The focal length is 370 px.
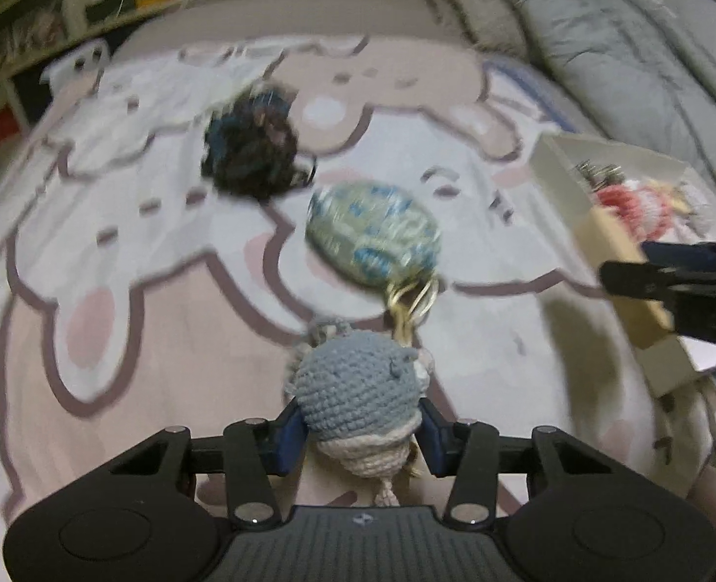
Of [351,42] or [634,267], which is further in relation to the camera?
[351,42]

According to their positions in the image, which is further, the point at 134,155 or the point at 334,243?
the point at 134,155

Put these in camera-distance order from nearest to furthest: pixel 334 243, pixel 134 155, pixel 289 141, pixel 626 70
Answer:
pixel 334 243
pixel 289 141
pixel 134 155
pixel 626 70

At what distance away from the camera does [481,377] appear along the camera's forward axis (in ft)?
0.68

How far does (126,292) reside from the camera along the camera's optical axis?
0.695 ft

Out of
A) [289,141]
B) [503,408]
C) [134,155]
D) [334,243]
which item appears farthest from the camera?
[134,155]

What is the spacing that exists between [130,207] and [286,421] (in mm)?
252

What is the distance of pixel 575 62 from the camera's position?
0.50 meters

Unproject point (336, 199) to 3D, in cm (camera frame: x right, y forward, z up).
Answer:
(-1.5, 25.0, 6.4)

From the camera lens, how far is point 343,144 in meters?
0.33

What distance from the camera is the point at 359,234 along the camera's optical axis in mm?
228

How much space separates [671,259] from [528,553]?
8.39 inches

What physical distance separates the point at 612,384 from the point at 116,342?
33.7 cm

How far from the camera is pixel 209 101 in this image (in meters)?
0.37

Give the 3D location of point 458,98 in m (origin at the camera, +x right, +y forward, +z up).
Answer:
(0.127, 0.411, 0.250)

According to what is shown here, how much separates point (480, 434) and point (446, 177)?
0.27 metres

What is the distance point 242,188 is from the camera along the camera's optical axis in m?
0.27

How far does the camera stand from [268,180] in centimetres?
26.6

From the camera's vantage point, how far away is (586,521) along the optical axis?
0.152ft

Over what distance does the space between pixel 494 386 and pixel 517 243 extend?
0.14m

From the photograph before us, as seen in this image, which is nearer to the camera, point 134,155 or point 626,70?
point 134,155

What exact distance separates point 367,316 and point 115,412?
0.538ft

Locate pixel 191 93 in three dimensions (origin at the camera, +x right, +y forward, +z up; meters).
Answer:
(-0.209, 0.378, 0.254)
